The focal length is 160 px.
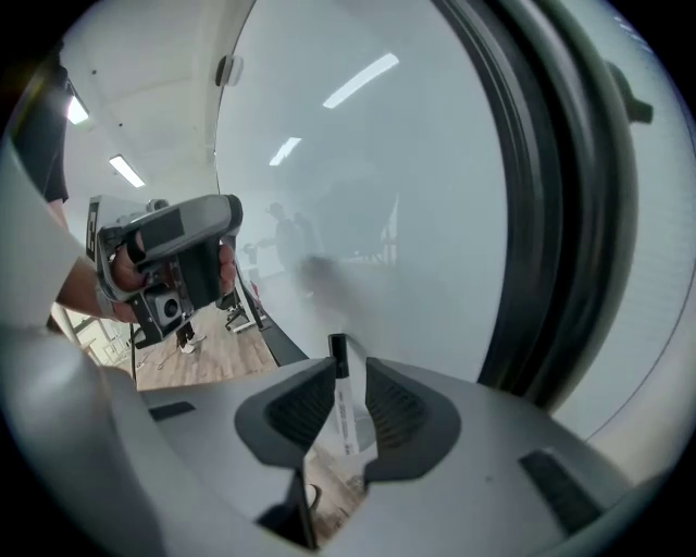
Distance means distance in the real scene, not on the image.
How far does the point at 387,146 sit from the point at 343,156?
3.7 centimetres

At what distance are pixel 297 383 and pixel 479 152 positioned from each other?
0.131 metres

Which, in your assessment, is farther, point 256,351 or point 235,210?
point 256,351

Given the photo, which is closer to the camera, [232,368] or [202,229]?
[202,229]

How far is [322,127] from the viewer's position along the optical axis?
10.1cm

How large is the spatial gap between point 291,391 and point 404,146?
130 mm

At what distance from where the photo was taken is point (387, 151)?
3.00 inches

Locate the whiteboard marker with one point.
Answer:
(345, 410)

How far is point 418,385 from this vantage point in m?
0.065

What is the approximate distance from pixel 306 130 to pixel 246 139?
24.2cm

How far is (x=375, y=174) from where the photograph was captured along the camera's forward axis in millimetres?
86

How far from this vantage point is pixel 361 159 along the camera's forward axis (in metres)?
0.090

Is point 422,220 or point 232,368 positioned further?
point 232,368

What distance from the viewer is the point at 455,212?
0.065m

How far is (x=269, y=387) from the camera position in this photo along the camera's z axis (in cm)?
6.1

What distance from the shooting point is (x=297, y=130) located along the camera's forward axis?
122 millimetres

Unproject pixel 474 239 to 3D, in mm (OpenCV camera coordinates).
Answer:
(56, -17, 62)

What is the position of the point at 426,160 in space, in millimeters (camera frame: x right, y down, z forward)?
(37, -56, 64)
